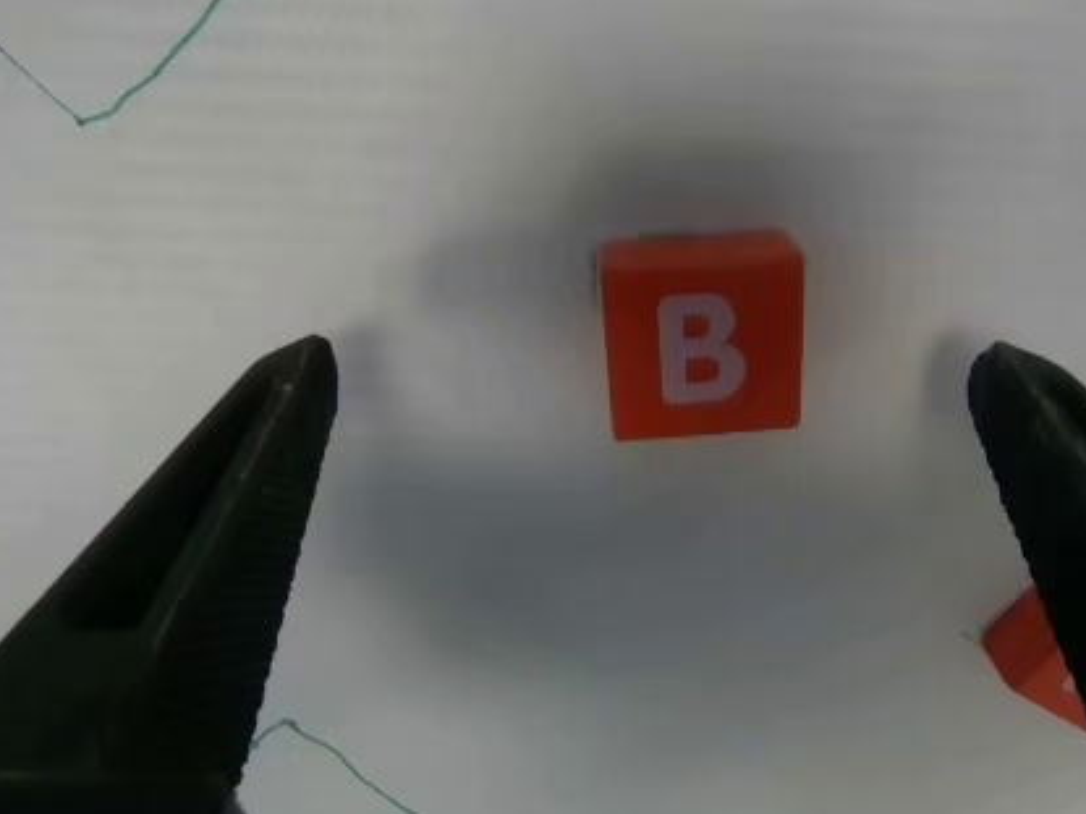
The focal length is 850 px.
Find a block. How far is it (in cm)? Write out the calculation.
Pixel: (705, 291)
Edge pixels: (604, 341), (803, 328)
Apparent size = √((803 − 604)² + (341 − 328)²) = 199 px
Real size ≈ 3.0 cm
Depth = focal length × real size / apparent size = 850 × 3.0 / 199 = 12.8 cm
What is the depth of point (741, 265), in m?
0.122
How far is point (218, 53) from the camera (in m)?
0.124
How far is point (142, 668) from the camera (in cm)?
6.9
